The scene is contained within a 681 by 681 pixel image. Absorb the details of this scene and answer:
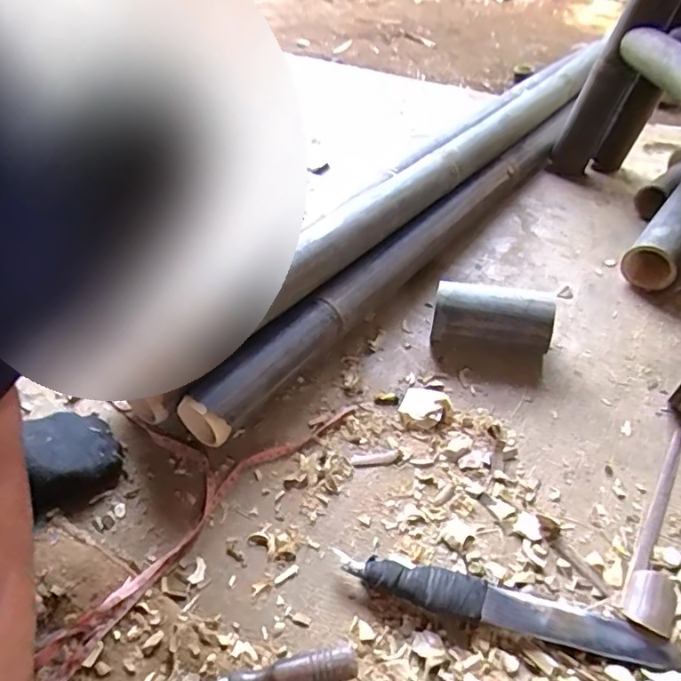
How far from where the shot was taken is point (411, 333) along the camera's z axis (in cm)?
71.1

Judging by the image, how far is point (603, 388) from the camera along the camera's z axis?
634 millimetres

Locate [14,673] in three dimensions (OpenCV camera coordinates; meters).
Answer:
(-0.161, 0.164, 0.265)

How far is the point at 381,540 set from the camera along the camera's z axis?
51.5 cm

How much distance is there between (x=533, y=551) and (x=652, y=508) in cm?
13.2

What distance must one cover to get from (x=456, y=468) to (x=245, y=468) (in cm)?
22.3

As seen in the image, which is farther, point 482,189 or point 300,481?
point 482,189

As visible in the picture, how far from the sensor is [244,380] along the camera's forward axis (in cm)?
55.0

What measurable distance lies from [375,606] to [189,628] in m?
0.159

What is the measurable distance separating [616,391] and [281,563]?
0.429 meters

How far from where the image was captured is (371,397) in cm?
63.2

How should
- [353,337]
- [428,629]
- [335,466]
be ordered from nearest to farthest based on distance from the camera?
[428,629]
[335,466]
[353,337]

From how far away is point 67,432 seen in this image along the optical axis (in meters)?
0.573

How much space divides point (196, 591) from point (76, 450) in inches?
7.66

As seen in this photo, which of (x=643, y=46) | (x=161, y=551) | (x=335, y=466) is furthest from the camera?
(x=643, y=46)

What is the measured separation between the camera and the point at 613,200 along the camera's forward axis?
92.2 cm

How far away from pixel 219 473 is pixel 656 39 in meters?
0.843

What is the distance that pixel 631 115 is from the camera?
3.049ft

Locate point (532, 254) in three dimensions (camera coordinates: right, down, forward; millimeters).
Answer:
(297, -133, 833)

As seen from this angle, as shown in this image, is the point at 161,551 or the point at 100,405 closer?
the point at 161,551

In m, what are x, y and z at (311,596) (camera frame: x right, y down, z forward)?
(-0.026, 0.228, 0.479)

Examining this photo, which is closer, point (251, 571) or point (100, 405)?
point (251, 571)

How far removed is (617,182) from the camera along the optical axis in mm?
946
